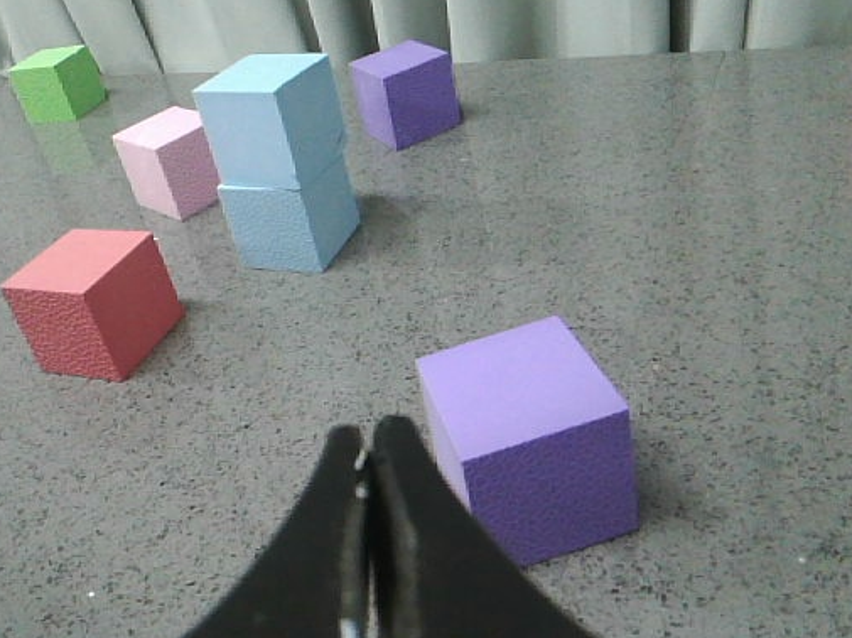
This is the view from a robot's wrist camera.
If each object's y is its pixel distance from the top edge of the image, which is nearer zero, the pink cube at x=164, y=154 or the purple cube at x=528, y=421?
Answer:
the pink cube
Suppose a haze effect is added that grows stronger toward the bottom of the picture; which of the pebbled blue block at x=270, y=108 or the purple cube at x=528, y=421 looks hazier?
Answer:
the purple cube
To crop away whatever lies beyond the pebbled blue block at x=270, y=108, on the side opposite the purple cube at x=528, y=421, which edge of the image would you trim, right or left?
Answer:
left
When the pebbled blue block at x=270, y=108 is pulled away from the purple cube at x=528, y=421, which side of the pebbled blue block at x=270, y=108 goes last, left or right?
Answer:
right
